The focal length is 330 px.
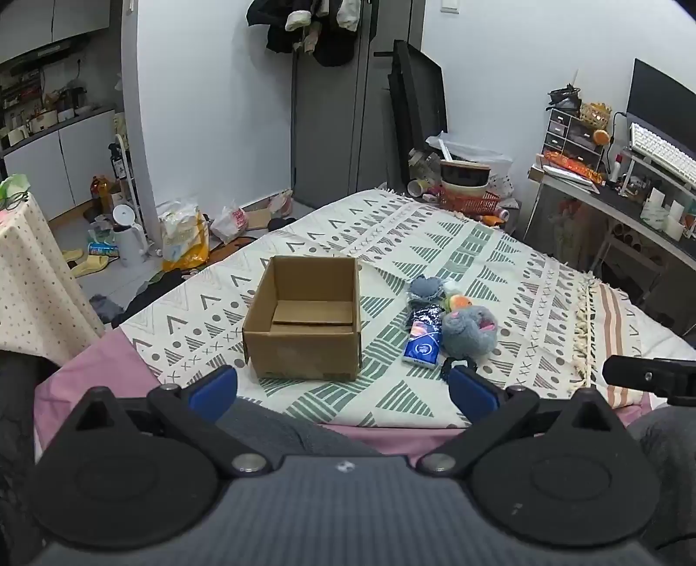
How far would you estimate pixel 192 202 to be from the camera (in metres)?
1.316

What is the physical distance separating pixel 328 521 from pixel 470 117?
4.552ft

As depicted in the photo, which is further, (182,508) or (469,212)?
(469,212)

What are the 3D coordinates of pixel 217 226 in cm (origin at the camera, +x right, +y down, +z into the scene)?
(-62.0, -31.3, 148.6)

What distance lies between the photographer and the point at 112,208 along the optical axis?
1502mm

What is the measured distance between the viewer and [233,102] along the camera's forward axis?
1.332 meters

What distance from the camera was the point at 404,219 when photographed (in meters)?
0.849

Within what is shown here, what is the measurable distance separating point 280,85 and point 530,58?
1.262m

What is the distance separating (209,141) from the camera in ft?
4.390

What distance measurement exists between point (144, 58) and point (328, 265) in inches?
48.34

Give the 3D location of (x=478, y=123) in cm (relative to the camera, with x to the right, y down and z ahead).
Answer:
(53.9, -66.7, 109.8)

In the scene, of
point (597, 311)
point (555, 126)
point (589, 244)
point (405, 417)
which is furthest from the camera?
point (589, 244)

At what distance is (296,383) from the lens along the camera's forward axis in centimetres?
43.0

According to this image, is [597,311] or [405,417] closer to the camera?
[405,417]

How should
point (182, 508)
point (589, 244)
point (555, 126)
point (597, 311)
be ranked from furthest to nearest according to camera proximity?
point (589, 244) > point (555, 126) > point (597, 311) > point (182, 508)

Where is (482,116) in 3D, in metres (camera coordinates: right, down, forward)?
(0.550, -0.692, 1.071)

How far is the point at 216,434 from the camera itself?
0.219ft

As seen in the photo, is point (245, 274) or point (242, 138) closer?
point (245, 274)

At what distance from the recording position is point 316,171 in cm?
178.0

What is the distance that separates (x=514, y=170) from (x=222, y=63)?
1.372 metres

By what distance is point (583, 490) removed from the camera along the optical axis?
0.039m

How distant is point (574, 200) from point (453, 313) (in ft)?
2.816

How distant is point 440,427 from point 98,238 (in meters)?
1.785
